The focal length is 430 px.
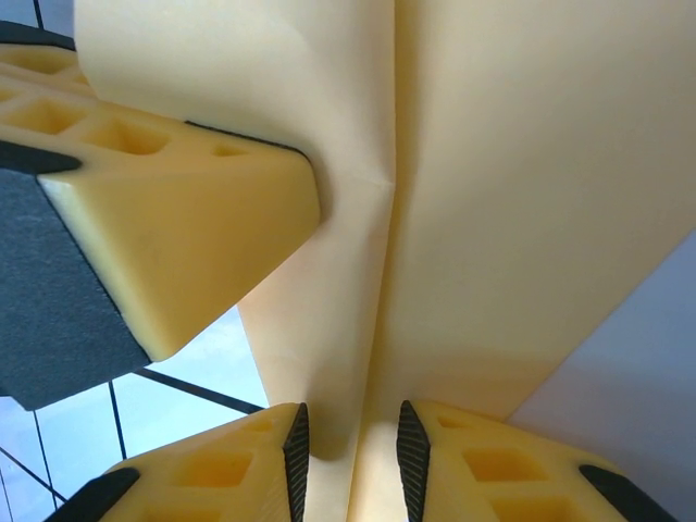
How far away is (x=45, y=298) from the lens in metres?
0.054

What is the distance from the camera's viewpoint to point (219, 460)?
66 millimetres

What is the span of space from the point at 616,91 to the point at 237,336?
0.103 metres

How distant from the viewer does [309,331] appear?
9.5 centimetres

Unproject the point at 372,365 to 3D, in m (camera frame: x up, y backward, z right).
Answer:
(-0.022, -0.094, 0.005)

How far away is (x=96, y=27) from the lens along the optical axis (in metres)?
0.065

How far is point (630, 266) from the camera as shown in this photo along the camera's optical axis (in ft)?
0.212

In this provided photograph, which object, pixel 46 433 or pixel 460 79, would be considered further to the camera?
pixel 46 433

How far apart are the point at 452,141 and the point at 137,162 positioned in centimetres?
5.0

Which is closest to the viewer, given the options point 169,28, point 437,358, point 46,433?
point 169,28

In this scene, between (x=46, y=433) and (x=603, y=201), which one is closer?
(x=603, y=201)

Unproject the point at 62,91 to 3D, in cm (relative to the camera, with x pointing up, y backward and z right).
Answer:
(2.8, -6.9, -4.6)

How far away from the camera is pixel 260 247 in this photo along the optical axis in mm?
70

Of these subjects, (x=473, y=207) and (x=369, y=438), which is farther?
(x=369, y=438)

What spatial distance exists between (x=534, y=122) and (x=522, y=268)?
24mm

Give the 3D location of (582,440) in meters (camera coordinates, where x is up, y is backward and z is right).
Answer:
(-0.030, -0.074, 0.041)

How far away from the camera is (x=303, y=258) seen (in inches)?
3.47

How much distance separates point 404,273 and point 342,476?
5.7 centimetres

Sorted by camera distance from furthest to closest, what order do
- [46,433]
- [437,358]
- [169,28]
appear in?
1. [46,433]
2. [437,358]
3. [169,28]

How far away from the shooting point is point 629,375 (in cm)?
6.8

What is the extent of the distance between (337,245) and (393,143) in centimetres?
2.2

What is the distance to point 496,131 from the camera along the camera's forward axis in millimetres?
71

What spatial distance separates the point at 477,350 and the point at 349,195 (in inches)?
1.49
